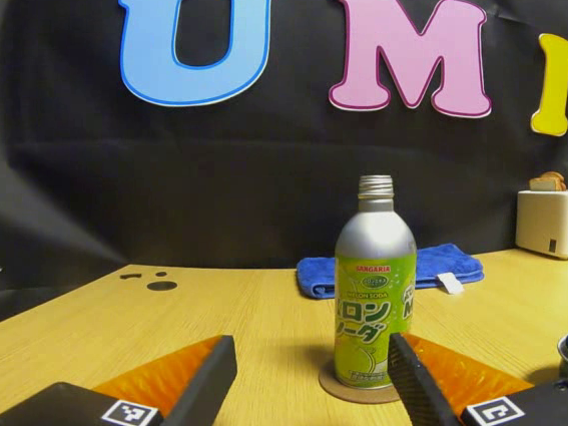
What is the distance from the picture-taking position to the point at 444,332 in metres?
0.295

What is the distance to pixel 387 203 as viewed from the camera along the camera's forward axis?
8.23 inches

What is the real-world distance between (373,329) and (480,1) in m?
0.717

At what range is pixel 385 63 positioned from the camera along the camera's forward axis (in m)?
0.454

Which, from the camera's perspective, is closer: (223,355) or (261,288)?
(223,355)

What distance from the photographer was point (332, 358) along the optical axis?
27.1 cm

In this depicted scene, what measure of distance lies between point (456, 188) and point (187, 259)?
52.9cm

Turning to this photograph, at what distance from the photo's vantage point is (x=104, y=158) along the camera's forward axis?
0.479m

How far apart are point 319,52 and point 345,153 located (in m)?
0.196

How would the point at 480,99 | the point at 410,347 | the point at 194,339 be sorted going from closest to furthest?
the point at 410,347 < the point at 194,339 < the point at 480,99

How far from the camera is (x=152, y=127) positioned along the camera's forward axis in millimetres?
471

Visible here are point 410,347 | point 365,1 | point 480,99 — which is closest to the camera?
point 410,347

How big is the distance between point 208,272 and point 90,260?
240 mm

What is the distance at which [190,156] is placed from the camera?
494mm

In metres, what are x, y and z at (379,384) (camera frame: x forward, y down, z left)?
(0.208, 0.153, -0.070)

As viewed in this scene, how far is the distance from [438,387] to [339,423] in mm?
129

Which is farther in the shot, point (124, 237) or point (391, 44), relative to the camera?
point (124, 237)

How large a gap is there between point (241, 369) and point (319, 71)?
18.51 inches

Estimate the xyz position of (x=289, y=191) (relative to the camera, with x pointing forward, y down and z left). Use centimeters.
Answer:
(52.7, -3.9, -0.8)

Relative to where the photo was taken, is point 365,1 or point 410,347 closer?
point 410,347

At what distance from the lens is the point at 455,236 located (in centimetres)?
59.1

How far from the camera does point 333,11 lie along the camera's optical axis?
1.407 ft

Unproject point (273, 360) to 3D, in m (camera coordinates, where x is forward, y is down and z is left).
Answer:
(0.273, 0.158, 0.012)
